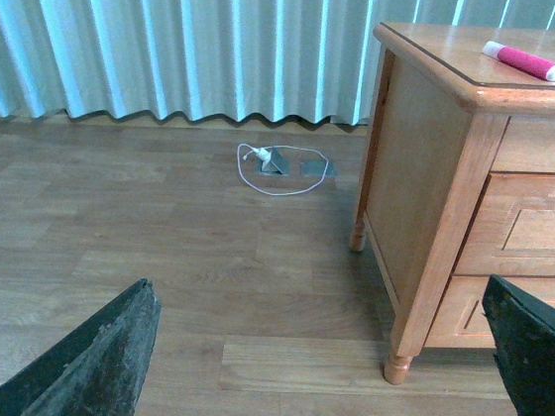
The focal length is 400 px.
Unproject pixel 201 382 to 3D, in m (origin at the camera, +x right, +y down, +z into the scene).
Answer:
(-0.129, 0.297, 0.662)

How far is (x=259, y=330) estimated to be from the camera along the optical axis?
765mm

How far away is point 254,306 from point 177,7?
1.133 metres

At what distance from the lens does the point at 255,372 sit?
2.239ft

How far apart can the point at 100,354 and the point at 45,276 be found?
94.4 cm

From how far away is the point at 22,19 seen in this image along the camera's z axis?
1439 mm

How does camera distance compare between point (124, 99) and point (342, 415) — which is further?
point (124, 99)

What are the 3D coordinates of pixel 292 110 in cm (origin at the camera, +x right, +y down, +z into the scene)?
(6.4, -40.3, 164.2)

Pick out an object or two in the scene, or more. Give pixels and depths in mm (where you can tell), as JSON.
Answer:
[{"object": "floor", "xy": [109, 220], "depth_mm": 1058}, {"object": "curtain", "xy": [159, 42], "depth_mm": 1484}, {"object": "white cord", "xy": [273, 162]}]

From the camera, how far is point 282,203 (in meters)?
1.159

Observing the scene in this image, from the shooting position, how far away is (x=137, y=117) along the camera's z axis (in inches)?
67.56

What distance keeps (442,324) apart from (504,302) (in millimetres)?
537

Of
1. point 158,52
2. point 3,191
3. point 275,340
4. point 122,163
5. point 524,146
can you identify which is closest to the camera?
point 524,146

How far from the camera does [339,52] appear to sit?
4.963 feet

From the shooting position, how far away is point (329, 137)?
160.9cm

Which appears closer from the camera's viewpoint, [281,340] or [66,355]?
[66,355]

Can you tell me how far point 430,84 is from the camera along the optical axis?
510 millimetres

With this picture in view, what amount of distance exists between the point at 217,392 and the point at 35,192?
884mm
